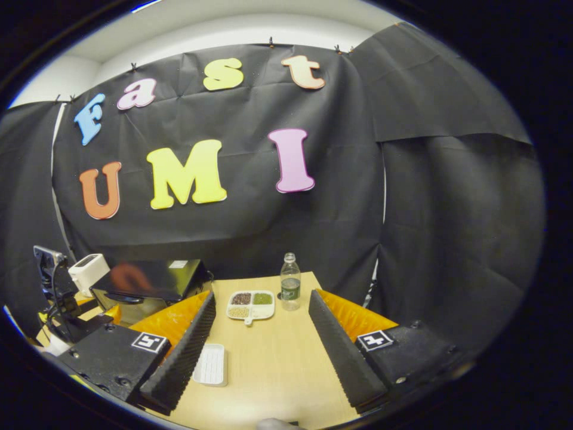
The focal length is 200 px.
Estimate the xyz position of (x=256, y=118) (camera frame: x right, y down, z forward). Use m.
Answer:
(-0.108, -0.466, 0.714)

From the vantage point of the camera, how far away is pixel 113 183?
2.065 feet

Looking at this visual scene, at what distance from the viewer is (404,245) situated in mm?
701

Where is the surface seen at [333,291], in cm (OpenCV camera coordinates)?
(25.6, 43.8, 90.0)

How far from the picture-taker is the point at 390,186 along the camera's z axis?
0.751 meters

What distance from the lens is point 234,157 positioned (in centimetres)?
73.2

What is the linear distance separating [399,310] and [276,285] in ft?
2.048

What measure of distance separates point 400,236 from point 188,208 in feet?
3.025

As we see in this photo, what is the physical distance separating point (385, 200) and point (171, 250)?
100.3cm

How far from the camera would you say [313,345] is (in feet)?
1.298

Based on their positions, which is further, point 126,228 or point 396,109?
point 126,228

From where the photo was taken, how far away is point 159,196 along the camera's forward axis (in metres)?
0.693

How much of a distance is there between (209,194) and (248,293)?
1.548 ft

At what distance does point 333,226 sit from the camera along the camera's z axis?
0.832 m

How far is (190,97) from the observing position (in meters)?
0.645

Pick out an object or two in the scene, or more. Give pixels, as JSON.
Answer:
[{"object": "wooden table", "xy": [276, 364]}, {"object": "water bottle", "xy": [290, 282]}]

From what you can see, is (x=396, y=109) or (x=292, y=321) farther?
(x=396, y=109)

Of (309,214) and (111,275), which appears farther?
(309,214)
